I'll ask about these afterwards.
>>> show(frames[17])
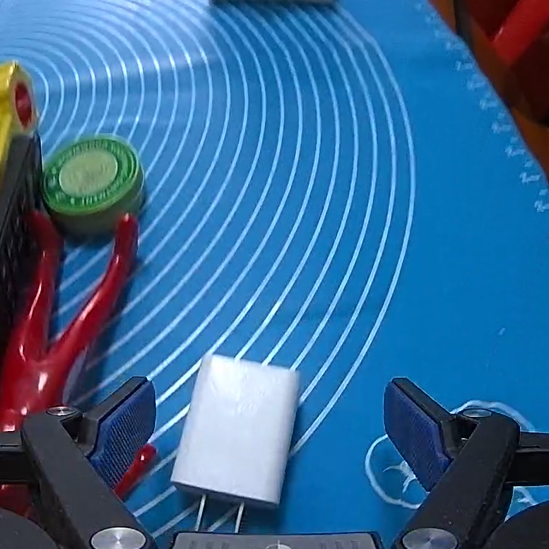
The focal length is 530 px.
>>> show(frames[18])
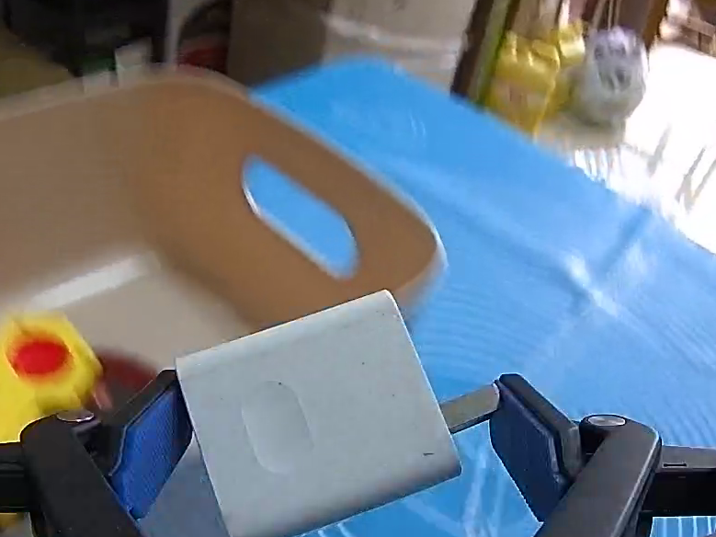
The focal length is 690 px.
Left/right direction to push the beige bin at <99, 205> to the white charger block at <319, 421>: right.
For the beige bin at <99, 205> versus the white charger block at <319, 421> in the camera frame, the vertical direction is up.
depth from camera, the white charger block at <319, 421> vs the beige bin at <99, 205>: closer
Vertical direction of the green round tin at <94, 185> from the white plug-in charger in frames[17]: up
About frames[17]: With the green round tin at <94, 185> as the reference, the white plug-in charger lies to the right in the picture.
